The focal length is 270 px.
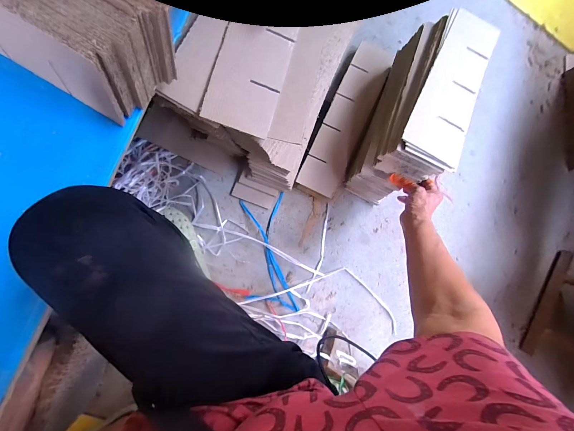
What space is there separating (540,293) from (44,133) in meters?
1.20

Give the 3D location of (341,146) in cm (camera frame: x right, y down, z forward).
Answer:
(13.6, -17.1, 67.0)

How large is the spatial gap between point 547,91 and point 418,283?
0.92m

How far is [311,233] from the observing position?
69.4 cm

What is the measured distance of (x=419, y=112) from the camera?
501 millimetres

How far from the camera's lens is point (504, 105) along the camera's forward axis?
2.683 feet

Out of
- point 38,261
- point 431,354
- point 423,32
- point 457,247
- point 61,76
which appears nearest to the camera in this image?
point 38,261

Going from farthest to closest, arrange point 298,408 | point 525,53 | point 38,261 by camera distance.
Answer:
1. point 525,53
2. point 298,408
3. point 38,261

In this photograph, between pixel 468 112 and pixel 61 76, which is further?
pixel 468 112

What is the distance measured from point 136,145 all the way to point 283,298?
0.51 meters

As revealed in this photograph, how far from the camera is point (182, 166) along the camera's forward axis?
0.66 metres

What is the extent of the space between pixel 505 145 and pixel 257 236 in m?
0.77

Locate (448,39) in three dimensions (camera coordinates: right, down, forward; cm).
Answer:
(33.1, -36.1, 54.9)

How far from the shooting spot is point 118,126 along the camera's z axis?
0.36 metres

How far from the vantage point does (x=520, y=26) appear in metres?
0.85

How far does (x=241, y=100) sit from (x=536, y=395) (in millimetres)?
443

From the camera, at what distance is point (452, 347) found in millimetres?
251

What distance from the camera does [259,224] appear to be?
0.67 meters

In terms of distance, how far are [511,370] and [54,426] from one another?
2.279 feet

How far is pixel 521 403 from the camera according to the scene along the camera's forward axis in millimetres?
177

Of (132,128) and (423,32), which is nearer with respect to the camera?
(132,128)

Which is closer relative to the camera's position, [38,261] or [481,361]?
[38,261]

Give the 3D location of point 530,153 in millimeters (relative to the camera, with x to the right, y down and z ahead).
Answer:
(722, -184, 795)
